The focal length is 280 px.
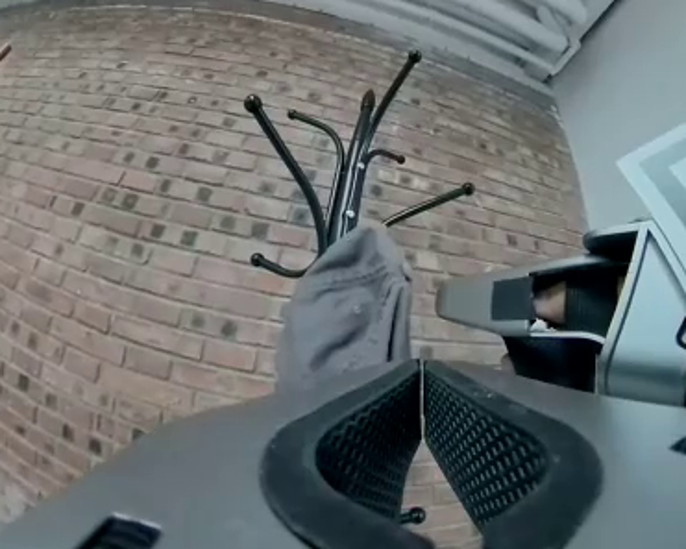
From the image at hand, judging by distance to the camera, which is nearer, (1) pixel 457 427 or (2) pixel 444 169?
(1) pixel 457 427

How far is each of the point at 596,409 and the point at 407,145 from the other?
875mm

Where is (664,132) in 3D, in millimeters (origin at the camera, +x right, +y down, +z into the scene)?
(1083, -461, 467)

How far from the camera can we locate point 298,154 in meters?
0.744

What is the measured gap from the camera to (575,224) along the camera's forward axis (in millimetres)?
814

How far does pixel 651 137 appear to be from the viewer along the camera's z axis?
522 mm

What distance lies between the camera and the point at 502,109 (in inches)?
35.84

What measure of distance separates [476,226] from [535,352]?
717 millimetres

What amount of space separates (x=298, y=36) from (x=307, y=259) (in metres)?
0.895

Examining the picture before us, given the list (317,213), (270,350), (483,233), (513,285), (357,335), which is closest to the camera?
(513,285)

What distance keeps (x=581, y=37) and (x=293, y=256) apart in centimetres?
175.8

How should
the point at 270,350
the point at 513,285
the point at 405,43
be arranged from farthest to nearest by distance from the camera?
the point at 405,43, the point at 270,350, the point at 513,285

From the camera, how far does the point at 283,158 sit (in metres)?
0.348

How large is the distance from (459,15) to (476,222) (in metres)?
0.948

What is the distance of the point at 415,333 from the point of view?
668 mm

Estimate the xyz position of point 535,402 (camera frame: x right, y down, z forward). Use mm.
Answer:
(53, 40, 67)

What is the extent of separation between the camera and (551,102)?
994mm

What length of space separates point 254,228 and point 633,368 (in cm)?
70.9

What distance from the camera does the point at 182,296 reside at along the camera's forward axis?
2.066 ft

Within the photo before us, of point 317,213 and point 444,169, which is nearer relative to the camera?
point 317,213

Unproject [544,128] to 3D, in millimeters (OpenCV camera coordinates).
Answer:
(889, -654, 926)

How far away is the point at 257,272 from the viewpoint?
2.165ft
